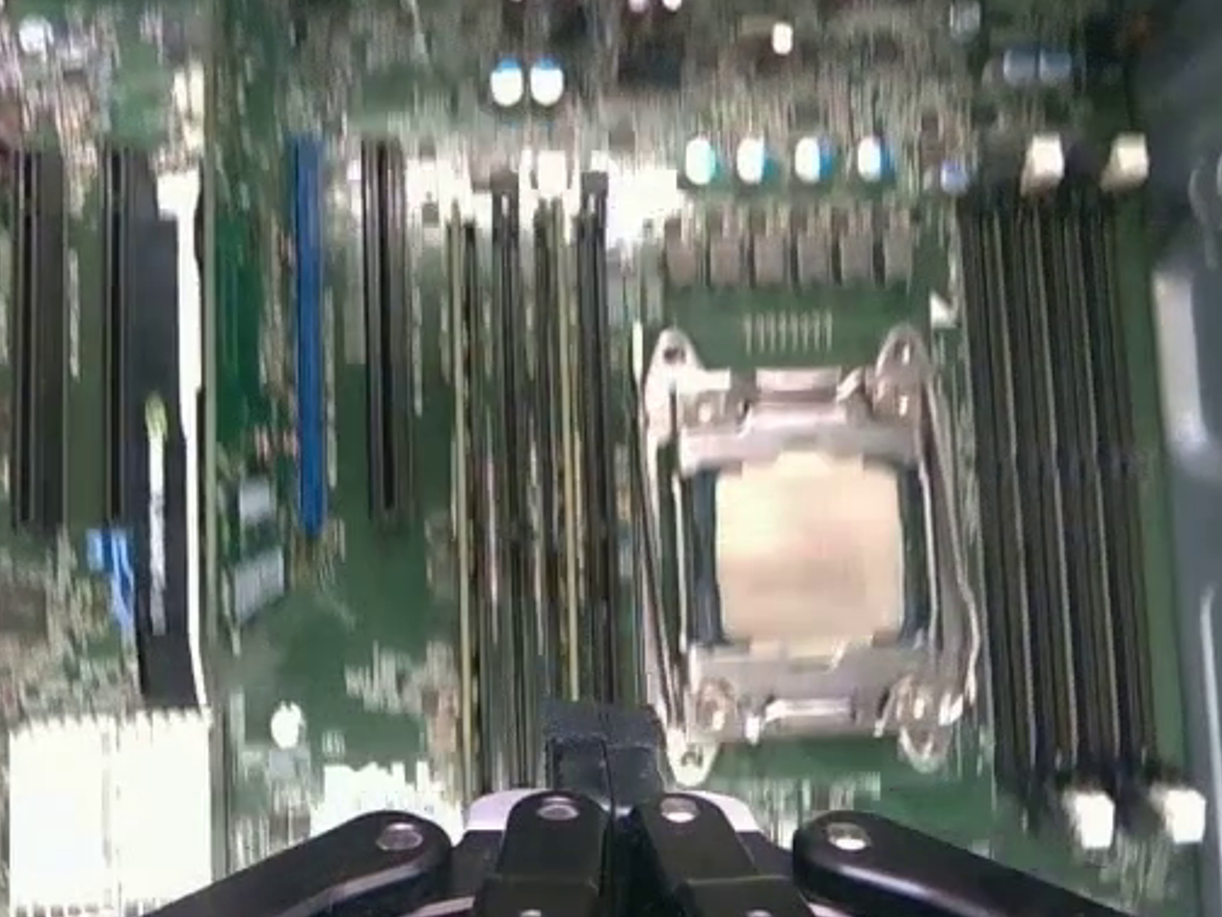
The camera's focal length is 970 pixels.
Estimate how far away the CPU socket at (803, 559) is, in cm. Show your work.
True size ~ 8.4 cm
Edges: (790, 368), (816, 734)
Size in pixels = sqrt((816 - 790)**2 + (734 - 368)**2) = 367 px
Distance = focal length * true size / size in pixels = 970 * 8.4 / 367 = 22.2 cm
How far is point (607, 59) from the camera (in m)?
0.235
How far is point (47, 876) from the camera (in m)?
0.207
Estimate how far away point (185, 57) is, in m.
0.233
